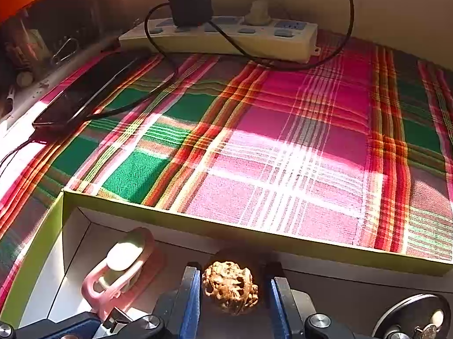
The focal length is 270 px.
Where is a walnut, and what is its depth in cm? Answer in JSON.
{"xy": [229, 285], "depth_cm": 10.6}
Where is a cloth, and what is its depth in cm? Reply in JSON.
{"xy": [372, 147], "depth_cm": 17.5}
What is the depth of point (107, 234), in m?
0.151
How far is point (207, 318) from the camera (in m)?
0.120
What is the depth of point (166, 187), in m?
0.168
